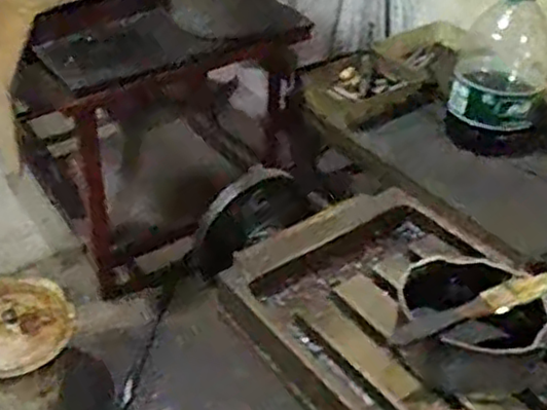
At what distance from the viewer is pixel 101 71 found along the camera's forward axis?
1.52 meters

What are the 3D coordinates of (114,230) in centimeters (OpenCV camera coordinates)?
(-45.2, 7.4, 196.6)

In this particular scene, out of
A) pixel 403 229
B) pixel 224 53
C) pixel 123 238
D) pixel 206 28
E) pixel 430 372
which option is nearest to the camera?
pixel 430 372

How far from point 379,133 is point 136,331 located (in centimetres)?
79.6

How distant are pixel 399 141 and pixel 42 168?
3.400ft

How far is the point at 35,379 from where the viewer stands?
1386 millimetres

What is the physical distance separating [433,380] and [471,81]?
1094mm

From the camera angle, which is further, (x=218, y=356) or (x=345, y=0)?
(x=345, y=0)

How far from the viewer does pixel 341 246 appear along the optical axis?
2.475 feet

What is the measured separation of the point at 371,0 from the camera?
7.434 ft

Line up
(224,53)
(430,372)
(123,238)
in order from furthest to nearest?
1. (123,238)
2. (224,53)
3. (430,372)

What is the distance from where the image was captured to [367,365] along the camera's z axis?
626 mm

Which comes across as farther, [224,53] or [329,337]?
[224,53]

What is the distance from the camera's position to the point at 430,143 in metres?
1.80

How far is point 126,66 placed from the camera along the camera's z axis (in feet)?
5.01

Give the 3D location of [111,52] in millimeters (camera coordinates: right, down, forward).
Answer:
(-356, -334, 1490)

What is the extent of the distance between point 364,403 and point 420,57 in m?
1.47

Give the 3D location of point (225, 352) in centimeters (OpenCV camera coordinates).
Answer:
(-12.8, 36.9, 182.1)

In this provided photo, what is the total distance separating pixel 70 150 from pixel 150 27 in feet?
2.06

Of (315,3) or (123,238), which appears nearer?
(123,238)

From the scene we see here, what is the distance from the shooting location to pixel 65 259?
1.95 meters

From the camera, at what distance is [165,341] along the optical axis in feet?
5.98

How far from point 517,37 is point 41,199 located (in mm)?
1337
